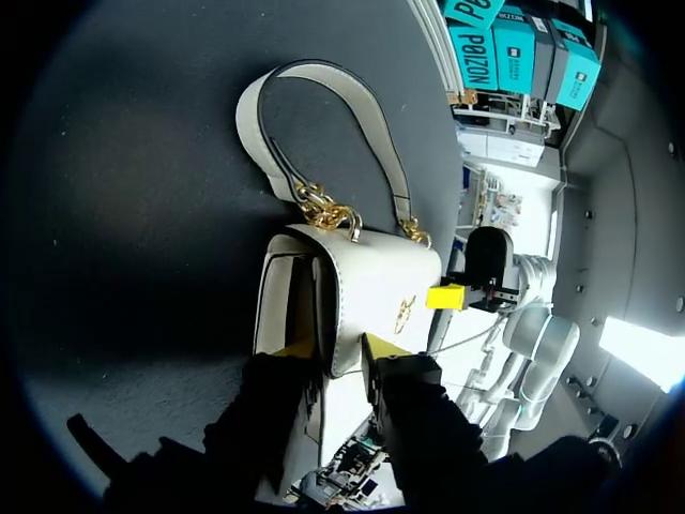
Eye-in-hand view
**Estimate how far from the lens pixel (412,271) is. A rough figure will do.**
17 cm.

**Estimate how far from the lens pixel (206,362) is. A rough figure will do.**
9 cm.

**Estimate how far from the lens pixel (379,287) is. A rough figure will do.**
12 cm.

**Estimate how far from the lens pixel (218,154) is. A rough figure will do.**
7 cm.

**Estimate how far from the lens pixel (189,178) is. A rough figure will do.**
7 cm.

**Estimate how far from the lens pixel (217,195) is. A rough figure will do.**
8 cm.

